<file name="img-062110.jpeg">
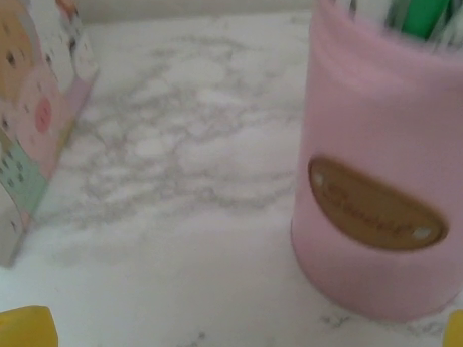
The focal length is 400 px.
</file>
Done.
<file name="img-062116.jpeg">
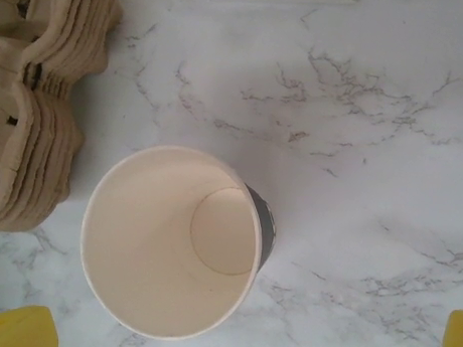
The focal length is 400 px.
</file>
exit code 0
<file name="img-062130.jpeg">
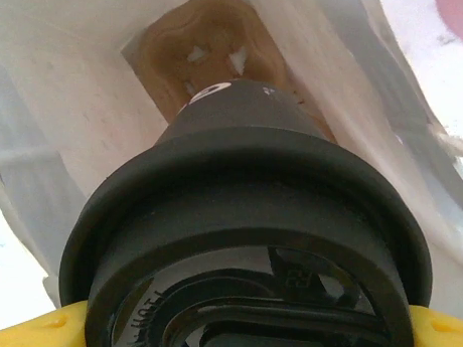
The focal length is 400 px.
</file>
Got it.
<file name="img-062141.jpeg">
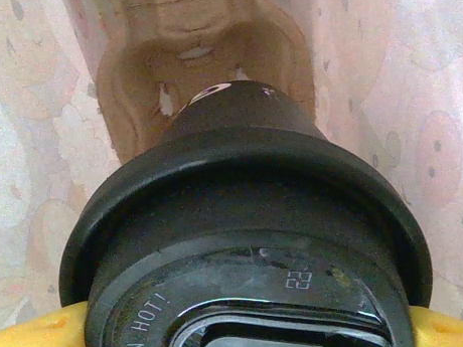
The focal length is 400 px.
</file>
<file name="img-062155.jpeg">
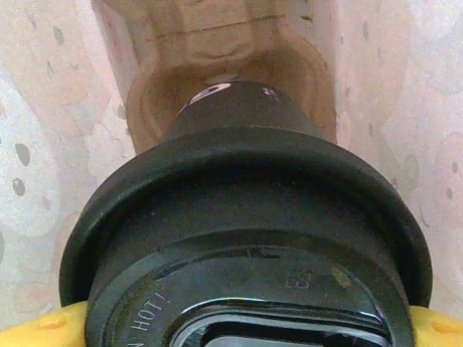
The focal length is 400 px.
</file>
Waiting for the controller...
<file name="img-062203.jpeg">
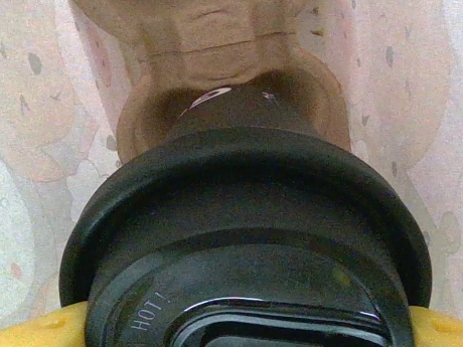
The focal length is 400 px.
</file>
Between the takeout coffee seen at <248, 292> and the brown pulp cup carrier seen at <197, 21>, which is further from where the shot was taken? the brown pulp cup carrier
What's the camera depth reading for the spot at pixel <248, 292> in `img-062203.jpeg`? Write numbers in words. seven centimetres
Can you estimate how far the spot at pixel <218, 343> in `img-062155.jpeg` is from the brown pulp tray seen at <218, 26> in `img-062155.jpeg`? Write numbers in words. sixteen centimetres
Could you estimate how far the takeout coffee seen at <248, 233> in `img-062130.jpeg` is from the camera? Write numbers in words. seven centimetres
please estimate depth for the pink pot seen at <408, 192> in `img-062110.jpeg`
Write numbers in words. thirteen centimetres
